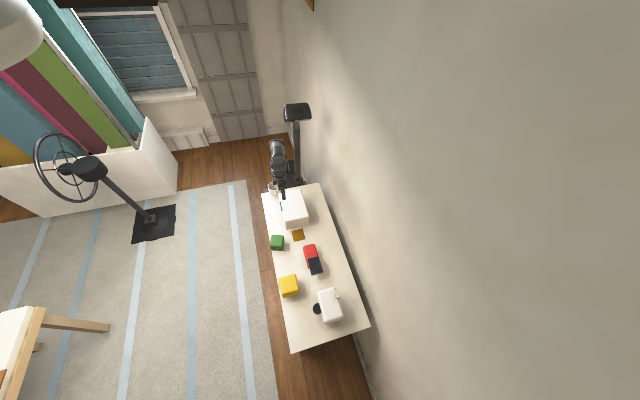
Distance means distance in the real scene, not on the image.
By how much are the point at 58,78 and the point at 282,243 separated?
6.608ft

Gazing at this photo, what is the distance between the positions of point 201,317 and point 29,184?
204.4 centimetres

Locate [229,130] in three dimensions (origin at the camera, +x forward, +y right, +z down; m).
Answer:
(3.229, -1.270, -0.975)

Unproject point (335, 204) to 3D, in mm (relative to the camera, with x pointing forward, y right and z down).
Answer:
(1856, 125, 36)

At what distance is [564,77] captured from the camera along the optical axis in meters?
0.369

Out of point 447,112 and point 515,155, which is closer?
point 515,155

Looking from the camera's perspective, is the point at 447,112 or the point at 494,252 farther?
the point at 447,112

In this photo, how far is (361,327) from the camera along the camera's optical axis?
1.398 meters

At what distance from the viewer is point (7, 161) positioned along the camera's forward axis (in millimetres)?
2097

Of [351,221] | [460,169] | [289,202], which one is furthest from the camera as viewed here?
[289,202]

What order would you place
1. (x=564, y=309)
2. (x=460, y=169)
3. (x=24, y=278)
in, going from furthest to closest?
(x=24, y=278), (x=460, y=169), (x=564, y=309)

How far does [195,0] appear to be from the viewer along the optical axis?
205.8 centimetres

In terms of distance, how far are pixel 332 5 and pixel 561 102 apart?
116.9 cm

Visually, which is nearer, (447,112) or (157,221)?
(447,112)

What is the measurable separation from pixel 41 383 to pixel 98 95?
2314 millimetres

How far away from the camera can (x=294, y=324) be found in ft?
4.546

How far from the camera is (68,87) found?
5.649 feet

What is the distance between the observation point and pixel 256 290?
2.265 meters

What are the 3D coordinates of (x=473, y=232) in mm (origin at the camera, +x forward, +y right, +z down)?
(602, 402, 85)

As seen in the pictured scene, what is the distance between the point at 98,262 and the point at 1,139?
1.285 meters

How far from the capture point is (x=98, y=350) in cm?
192.8

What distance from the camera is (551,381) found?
19.15 inches

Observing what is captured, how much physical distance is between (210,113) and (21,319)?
2.439 metres
